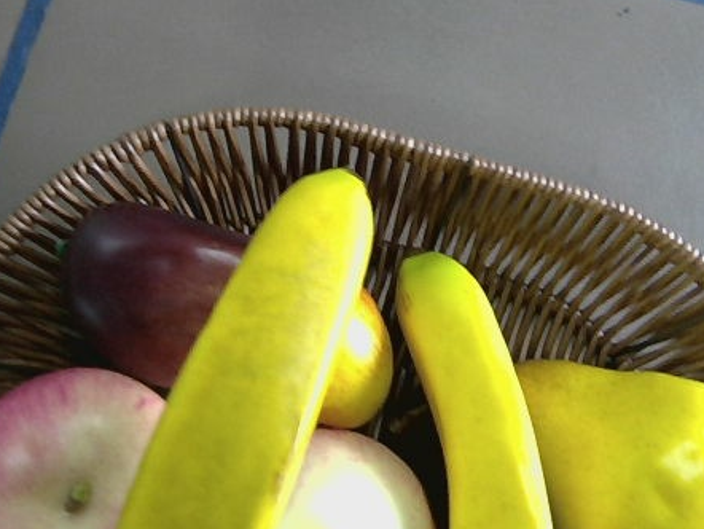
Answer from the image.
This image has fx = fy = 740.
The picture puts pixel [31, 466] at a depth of 8.3 in.
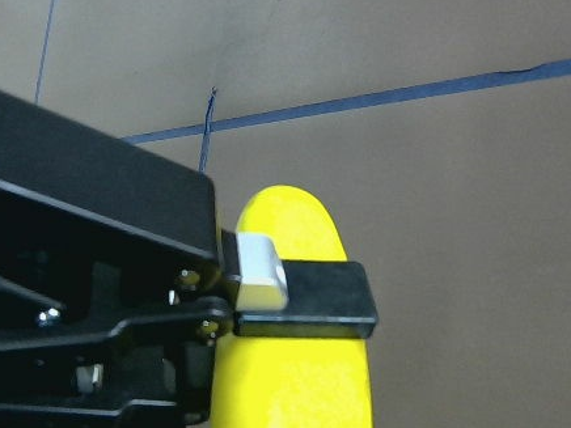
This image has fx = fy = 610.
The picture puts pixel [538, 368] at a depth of 13.6 in.
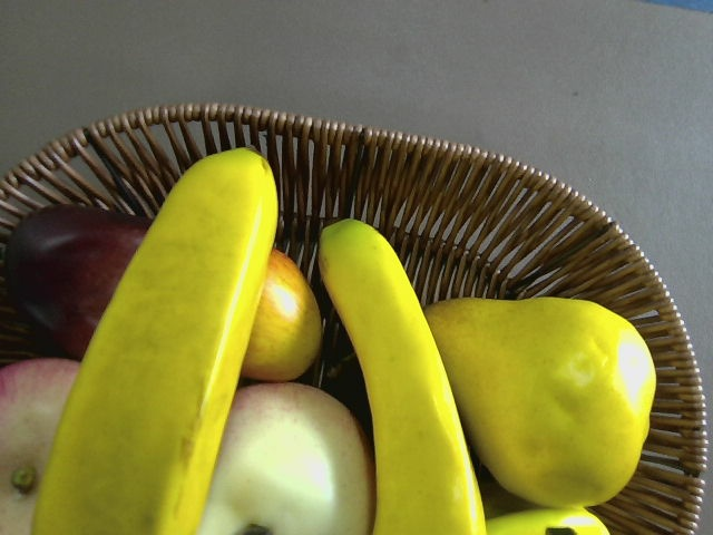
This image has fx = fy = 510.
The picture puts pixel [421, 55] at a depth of 10.1 in.
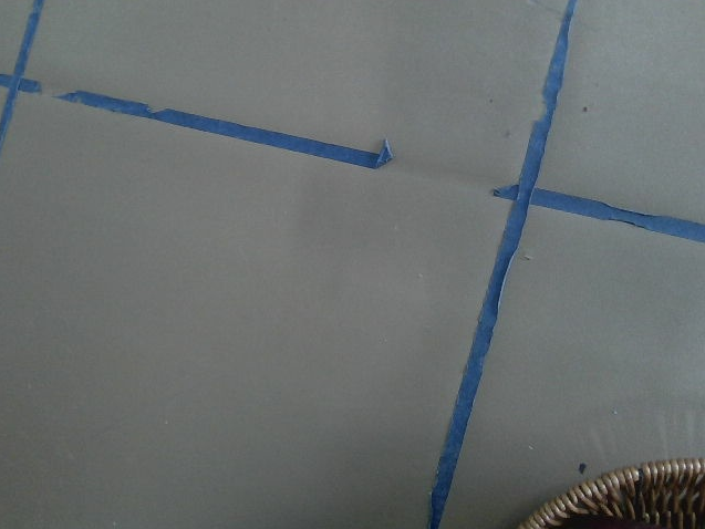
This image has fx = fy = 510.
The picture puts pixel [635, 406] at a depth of 11.3 in.
